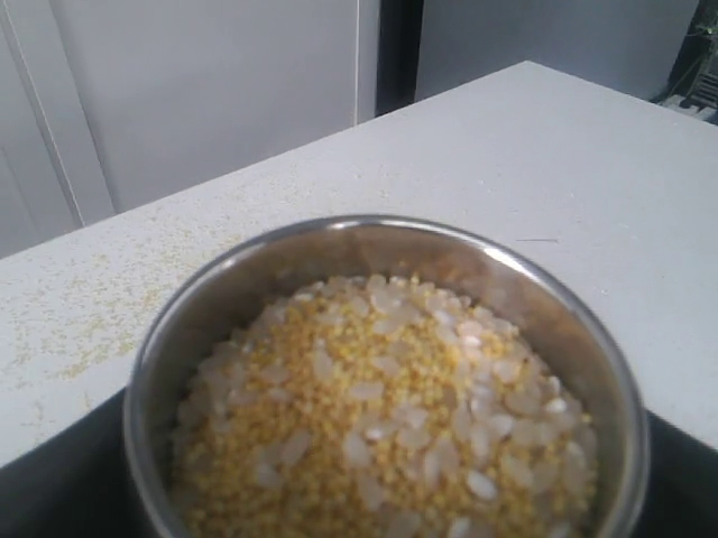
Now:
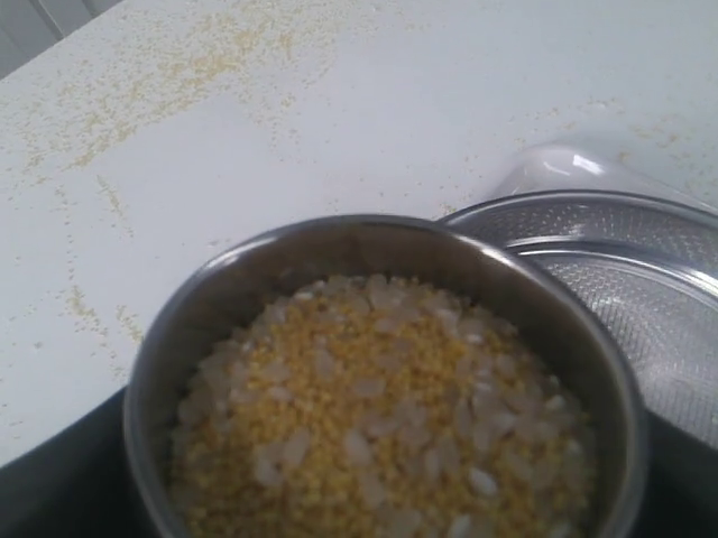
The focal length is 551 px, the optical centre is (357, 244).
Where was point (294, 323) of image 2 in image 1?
moved
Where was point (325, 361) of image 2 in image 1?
moved
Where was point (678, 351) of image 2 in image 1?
out of view
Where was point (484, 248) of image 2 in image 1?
moved
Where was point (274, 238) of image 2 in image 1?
moved
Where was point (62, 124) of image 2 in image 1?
[61, 323]
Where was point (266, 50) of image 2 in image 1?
hidden
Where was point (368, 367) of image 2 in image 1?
moved
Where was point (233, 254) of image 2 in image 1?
moved
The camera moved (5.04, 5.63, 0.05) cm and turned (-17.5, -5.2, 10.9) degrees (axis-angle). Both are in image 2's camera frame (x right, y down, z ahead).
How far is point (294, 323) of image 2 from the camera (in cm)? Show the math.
In image 1: it moved, so can't triangulate
Depth ≈ 10.1 cm
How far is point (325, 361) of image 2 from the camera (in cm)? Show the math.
In image 1: it moved, so can't triangulate
Depth ≈ 9.3 cm
